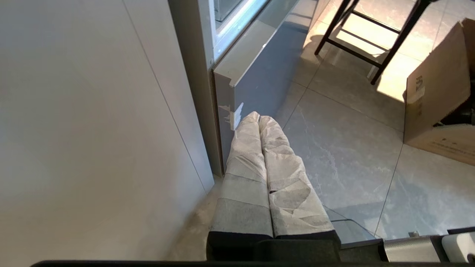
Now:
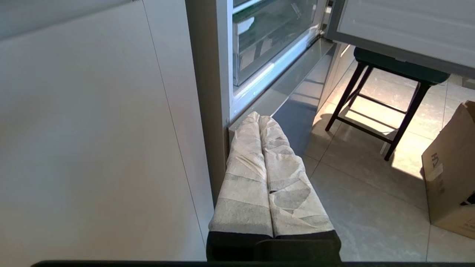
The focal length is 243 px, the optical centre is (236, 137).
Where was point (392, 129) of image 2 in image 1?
[383, 50]
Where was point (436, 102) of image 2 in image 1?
[433, 17]
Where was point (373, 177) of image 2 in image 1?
[358, 102]
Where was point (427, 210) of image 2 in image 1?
[403, 131]
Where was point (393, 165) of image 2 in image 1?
[378, 89]
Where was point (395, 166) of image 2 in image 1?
[380, 90]
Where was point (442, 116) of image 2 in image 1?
[436, 34]
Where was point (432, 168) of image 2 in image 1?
[414, 91]
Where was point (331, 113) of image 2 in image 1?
[321, 35]
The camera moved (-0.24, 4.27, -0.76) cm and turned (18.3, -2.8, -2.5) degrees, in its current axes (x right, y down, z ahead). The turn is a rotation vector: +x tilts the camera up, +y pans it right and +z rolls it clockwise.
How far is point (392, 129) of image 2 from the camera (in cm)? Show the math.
Match in image 1: (383, 50)
Lens distortion: small
Corrected for the turn = (383, 50) rotated by (-18.3, 2.8, 2.5) degrees = (393, 136)
Shift in y = 136 − 129 = 7 px, too small to triangulate
Depth by eye ≈ 163.3 cm
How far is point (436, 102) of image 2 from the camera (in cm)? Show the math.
Match in image 1: (433, 17)
Lens distortion: small
Corrected for the turn = (433, 17) rotated by (-18.3, 2.8, 2.5) degrees = (437, 108)
Shift in y = 108 − 102 = 6 px, too small to triangulate
Depth by eye ≈ 183.6 cm
